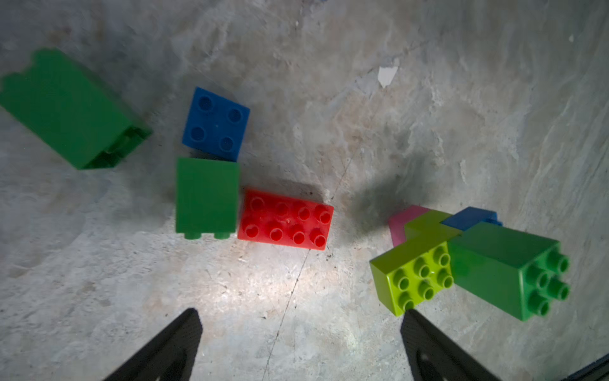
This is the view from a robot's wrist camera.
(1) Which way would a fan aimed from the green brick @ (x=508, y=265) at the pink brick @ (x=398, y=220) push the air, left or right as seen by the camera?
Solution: left
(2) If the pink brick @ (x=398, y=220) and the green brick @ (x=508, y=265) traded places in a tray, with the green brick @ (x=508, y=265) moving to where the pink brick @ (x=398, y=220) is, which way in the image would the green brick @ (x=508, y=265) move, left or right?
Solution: left
